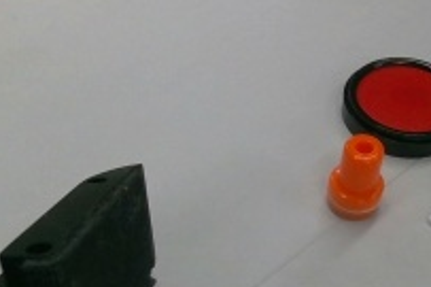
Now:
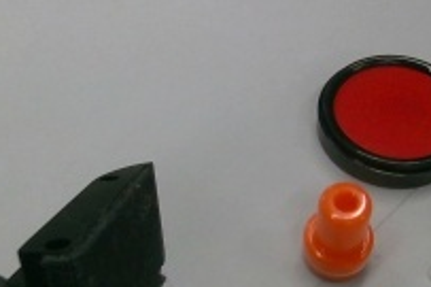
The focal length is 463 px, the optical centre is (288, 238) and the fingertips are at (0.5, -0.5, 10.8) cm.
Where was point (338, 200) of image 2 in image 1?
[359, 146]
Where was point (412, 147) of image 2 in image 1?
[418, 124]
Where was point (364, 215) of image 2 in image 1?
[378, 159]
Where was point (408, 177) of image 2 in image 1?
[414, 147]
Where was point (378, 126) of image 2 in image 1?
[392, 108]
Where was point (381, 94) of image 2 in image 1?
[394, 85]
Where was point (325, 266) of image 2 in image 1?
[344, 203]
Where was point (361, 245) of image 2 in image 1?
[374, 188]
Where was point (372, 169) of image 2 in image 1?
[386, 138]
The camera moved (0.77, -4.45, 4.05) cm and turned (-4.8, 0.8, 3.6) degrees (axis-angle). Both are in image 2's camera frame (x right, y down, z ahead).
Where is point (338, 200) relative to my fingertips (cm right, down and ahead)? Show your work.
Same point in image 1: (359, 146)
Lens distortion: small
Without the rotation = (359, 146) rotated by (4.8, -0.8, -3.6) degrees = (347, 101)
Disparity in y = 101 - 200 = -99 px
Pixels from centre = 101 - 238 = -137 px
Depth = (focal length * move down - pixels from centre * move ahead) / disparity = (463 * (-4.45) - (-137) * 4.05) / (-99) = (-2060.35 - (-554.85)) / (-99) = -1505.5 / (-99) = 15.2 cm
Right of the camera = (x - centre x) * depth / focal length = (338 - 288) * 15.2 / 463 = 1.6 cm
Down from the camera = (y - centre y) * depth / focal length = (200 - 238) * 15.2 / 463 = -1.2 cm
Offset = (right, down, depth) - fingertips = (1.6, -1.2, 15.2) - (0.5, -0.5, 10.8) = (1.1, -0.7, 4.4) cm
Between the fingers? no
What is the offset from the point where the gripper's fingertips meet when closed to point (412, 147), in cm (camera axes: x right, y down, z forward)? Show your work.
Same point in image 1: (418, 124)
Lens distortion: small
Without the rotation = (418, 124) rotated by (4.8, -0.8, -3.6) degrees = (405, 74)
Disparity in y = 74 - 147 = -73 px
Pixels from centre = 74 - 238 = -164 px
Depth = (focal length * move down - pixels from centre * move ahead) / disparity = (463 * (-4.45) - (-164) * 4.05) / (-73) = (-2060.35 - (-664.2)) / (-73) = -1396.15 / (-73) = 19.1 cm
Right of the camera = (x - centre x) * depth / focal length = (412 - 288) * 19.1 / 463 = 5.1 cm
Down from the camera = (y - centre y) * depth / focal length = (147 - 238) * 19.1 / 463 = -3.8 cm
Offset = (right, down, depth) - fingertips = (5.1, -3.8, 19.1) - (0.5, -0.5, 10.8) = (4.6, -3.3, 8.3) cm
Between the fingers? no
